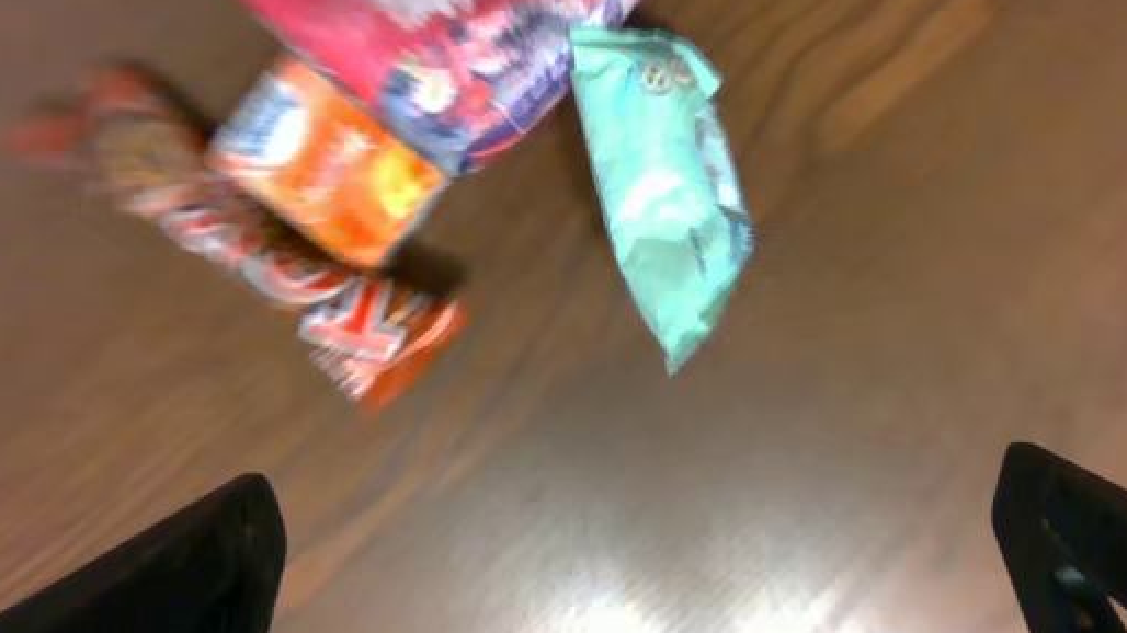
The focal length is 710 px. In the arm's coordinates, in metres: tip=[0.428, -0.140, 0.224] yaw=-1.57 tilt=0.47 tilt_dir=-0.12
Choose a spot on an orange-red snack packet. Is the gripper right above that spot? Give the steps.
Orange-red snack packet: at (305, 152)
Going straight down, the gripper lands at: (588, 360)
Error right in the picture ≈ -0.113 m
Error up in the picture ≈ 0.085 m
Picture right, in the arm's axes = (cos(yaw), sin(yaw)) = (cos(-1.57), sin(-1.57)) = (0.001, -1.000)
Picture up, in the arm's axes = (-sin(yaw), cos(yaw)) = (1.000, 0.001)
Move = error right · picture right + error up · picture up = -0.113 · (0.001, -1.000) + 0.085 · (1.000, 0.001) = (0.085, 0.113) m
Goal = tip + move = (0.428, -0.140) + (0.085, 0.113) = (0.513, -0.027) m
Length of the move = √(0.085² + 0.113²) = 0.141 m
Lined up (within 0.02 m)? 0.141 ≥ 0.02, so no
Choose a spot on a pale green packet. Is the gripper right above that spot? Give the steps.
Pale green packet: at (647, 82)
Going straight down, the gripper lands at: (588, 360)
Error right in the picture ≈ 0.020 m
Error up in the picture ≈ 0.112 m
Picture right, in the arm's axes = (cos(yaw), sin(yaw)) = (cos(-1.57), sin(-1.57)) = (0.001, -1.000)
Picture up, in the arm's axes = (-sin(yaw), cos(yaw)) = (1.000, 0.001)
Move = error right · picture right + error up · picture up = 0.020 · (0.001, -1.000) + 0.112 · (1.000, 0.001) = (0.112, -0.020) m
Goal = tip + move = (0.428, -0.140) + (0.112, -0.020) = (0.540, -0.160) m
Length of the move = √(0.112² + (-0.020)²) = 0.114 m
Lined up (within 0.02 m)? 0.114 ≥ 0.02, so no
